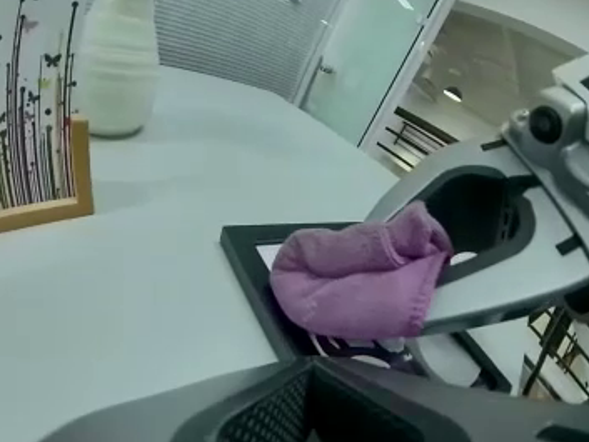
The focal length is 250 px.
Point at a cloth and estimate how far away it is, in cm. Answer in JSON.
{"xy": [364, 281], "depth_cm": 10.1}
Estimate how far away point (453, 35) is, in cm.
331.6
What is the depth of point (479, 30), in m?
3.02
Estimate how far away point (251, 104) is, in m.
0.56
